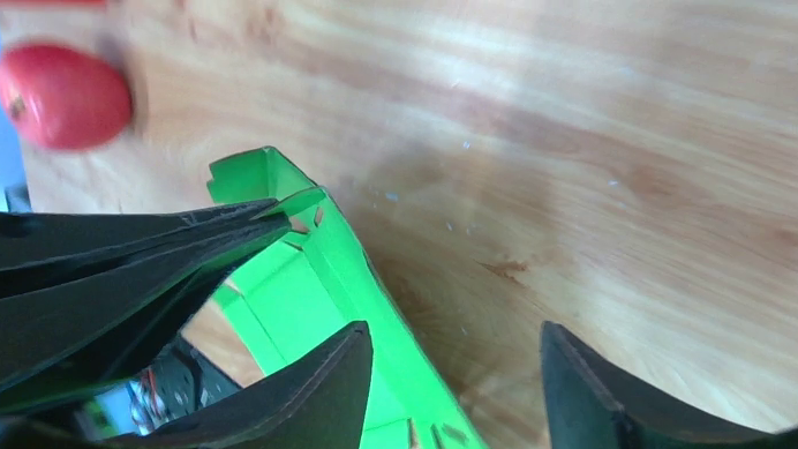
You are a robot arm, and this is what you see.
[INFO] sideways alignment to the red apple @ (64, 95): Left by 26.2cm.
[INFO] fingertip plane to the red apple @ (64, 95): 22.5cm.
